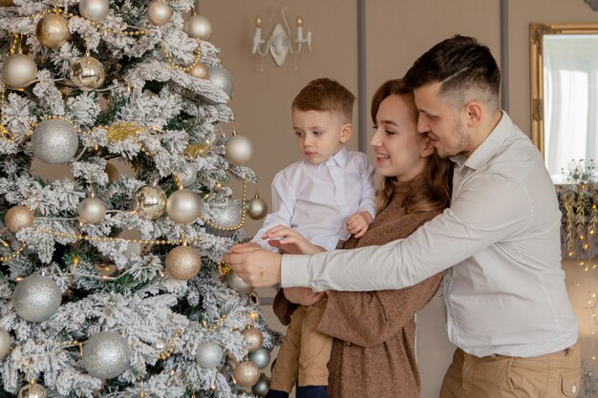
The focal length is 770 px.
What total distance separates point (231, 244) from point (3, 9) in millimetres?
768

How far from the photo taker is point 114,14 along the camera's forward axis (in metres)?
1.77

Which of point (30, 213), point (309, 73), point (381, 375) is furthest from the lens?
point (309, 73)

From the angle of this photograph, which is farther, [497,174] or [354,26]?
[354,26]

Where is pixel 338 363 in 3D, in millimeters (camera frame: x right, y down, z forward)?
(105, 436, 2051)

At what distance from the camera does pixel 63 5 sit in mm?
1698

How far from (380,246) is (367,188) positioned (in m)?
0.47

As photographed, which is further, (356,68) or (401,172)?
(356,68)

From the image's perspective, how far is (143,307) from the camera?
1738mm

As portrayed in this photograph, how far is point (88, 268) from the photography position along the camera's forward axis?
1762mm

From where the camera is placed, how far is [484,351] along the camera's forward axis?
1984mm

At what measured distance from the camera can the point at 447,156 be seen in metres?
2.03

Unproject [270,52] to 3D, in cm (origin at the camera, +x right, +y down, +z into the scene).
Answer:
(-19, -100, 523)

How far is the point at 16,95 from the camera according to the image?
1.70 meters

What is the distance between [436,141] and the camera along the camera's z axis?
2.03 metres

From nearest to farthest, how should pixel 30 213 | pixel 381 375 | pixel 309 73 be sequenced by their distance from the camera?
pixel 30 213 → pixel 381 375 → pixel 309 73

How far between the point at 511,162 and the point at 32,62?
44.6 inches

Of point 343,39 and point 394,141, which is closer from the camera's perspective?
point 394,141

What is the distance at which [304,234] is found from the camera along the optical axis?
2295 millimetres

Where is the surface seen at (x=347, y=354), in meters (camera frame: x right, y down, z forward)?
(0.13, 0.41, 2.02)

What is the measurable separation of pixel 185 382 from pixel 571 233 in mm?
3602

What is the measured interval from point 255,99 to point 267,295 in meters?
1.33

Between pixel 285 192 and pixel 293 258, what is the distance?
1.62 ft
